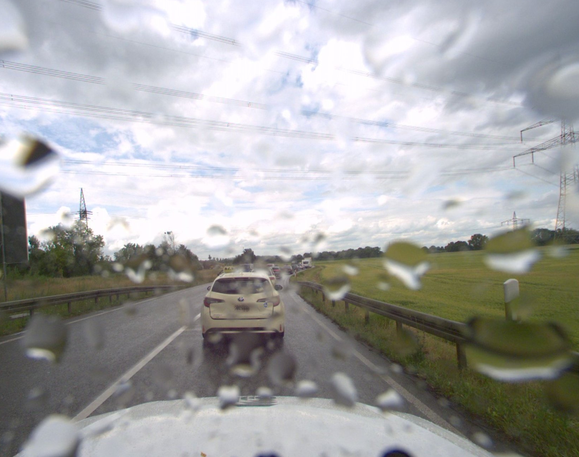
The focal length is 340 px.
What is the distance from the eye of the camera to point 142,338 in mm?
7155

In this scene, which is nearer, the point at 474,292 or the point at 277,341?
the point at 277,341

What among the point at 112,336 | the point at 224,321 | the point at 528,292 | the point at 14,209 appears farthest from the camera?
the point at 528,292

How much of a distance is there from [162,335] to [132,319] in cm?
310

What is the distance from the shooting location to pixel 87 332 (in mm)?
7563

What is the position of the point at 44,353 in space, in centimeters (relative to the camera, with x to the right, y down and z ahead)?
(-454, 225, 559)

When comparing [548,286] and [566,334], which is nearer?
[566,334]

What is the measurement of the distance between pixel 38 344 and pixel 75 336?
3.27 feet

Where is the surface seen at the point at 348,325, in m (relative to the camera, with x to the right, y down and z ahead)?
(1.35, 2.33, 8.35)

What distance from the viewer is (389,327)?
7.85 metres

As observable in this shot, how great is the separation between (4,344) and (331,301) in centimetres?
1042

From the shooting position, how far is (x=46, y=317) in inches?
360

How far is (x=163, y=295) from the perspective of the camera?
18.8 m

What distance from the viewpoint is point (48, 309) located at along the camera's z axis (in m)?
10.9

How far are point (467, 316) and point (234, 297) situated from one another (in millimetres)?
11365

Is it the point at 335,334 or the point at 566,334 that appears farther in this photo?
the point at 566,334

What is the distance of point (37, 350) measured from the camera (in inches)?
229

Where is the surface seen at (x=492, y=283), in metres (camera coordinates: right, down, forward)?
(16.43, 4.65, 30.73)

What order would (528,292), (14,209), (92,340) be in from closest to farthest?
(92,340) < (14,209) < (528,292)

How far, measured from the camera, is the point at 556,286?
25.0 metres

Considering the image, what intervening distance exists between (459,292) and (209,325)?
71.4 feet

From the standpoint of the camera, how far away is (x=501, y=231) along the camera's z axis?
3.99 metres

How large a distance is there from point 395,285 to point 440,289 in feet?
18.3
